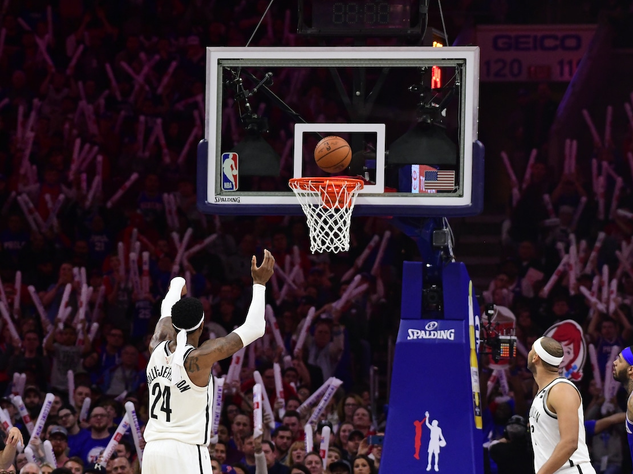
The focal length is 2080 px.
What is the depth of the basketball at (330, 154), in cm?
1607.8
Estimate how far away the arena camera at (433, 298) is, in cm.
1740.6
